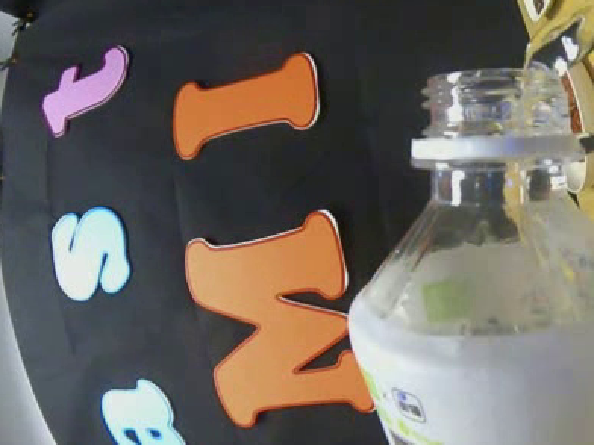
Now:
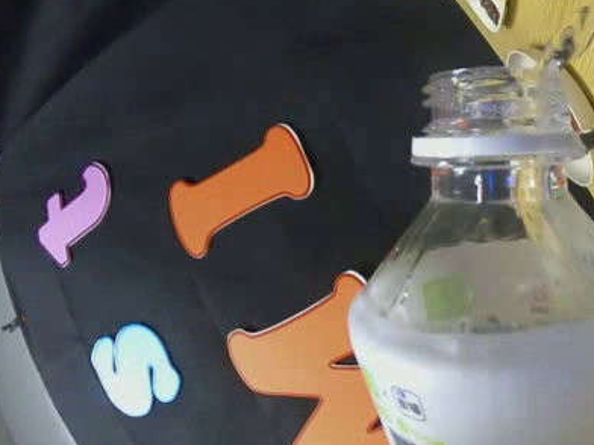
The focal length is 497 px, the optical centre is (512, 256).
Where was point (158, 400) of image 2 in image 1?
[102, 288]
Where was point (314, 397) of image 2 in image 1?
[252, 324]
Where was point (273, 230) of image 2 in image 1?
[263, 151]
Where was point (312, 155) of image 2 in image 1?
[324, 90]
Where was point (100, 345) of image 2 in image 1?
[65, 221]
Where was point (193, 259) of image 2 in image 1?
[180, 160]
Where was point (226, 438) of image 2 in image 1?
[154, 342]
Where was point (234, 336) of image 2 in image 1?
[194, 244]
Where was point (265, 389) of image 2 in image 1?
[208, 304]
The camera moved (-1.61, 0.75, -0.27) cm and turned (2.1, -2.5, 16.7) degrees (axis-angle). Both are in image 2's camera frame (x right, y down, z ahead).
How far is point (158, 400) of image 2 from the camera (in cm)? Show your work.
Same point in image 1: (102, 288)
Lens distortion: too large to triangulate
Depth ~ 72.7 cm
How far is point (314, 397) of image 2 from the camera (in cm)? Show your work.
Same point in image 1: (252, 324)
Lens distortion: too large to triangulate
Depth ~ 72.7 cm
